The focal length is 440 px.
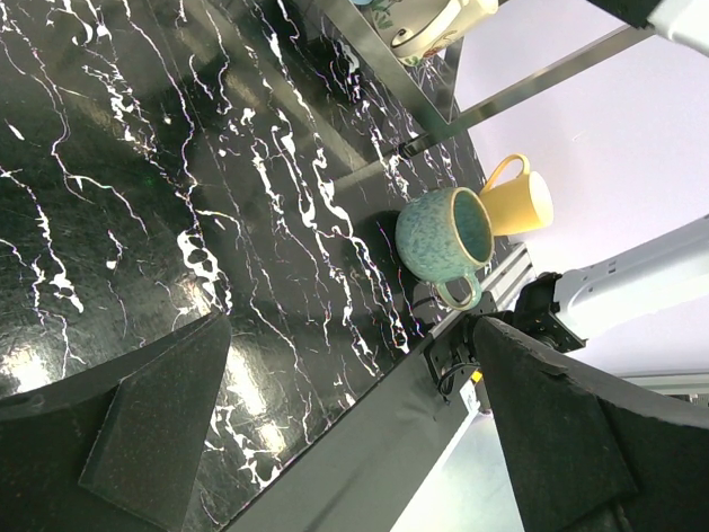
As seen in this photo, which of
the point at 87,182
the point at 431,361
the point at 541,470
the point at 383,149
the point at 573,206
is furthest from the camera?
the point at 573,206

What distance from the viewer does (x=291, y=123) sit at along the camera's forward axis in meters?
0.44

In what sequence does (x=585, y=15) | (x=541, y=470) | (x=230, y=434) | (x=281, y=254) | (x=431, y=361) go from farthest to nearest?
(x=585, y=15)
(x=431, y=361)
(x=281, y=254)
(x=230, y=434)
(x=541, y=470)

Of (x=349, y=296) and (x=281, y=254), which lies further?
(x=349, y=296)

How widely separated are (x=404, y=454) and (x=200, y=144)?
0.35 m

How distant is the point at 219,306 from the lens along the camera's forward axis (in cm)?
34.0

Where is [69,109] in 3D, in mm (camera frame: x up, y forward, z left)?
(104, 293, 191)

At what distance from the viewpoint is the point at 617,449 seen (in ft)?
0.23

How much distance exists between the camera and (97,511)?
0.247 feet

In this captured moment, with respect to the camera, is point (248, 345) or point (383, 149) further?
point (383, 149)

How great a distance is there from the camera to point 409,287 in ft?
1.73

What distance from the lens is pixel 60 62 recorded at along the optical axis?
29.6 cm

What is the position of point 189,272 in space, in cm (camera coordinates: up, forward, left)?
(-0.5, 32.9, 12.3)

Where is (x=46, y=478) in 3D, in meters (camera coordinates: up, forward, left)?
(-0.030, 0.062, 0.044)

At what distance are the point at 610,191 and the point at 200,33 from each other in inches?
25.44

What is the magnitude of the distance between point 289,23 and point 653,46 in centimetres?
51.2

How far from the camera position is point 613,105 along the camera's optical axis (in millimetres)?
663

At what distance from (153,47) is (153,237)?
15.8cm

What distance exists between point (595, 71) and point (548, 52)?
0.255 ft

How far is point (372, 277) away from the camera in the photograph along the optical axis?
0.48 meters

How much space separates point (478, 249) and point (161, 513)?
47.4 cm

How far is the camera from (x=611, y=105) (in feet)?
2.18

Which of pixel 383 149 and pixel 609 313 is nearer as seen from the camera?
pixel 609 313
